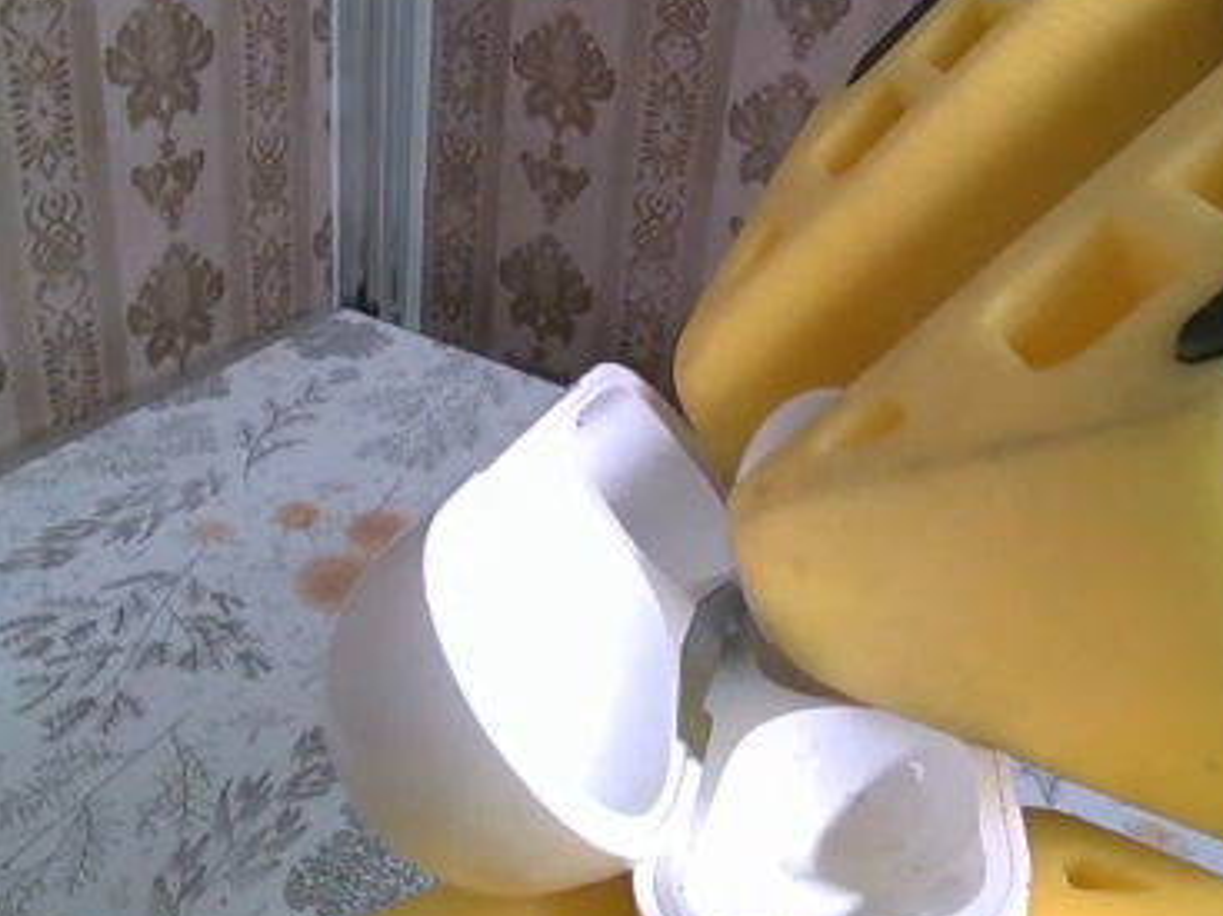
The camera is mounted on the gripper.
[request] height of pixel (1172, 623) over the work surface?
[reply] 325 mm.
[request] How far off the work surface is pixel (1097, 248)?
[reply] 339 mm.
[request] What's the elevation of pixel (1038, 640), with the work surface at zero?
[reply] 320 mm.
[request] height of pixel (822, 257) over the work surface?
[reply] 325 mm.
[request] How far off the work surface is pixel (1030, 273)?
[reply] 337 mm.
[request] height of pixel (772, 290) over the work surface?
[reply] 322 mm.
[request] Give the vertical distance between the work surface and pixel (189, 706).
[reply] 0 mm.
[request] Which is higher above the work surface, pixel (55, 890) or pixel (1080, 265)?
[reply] Pixel (1080, 265).
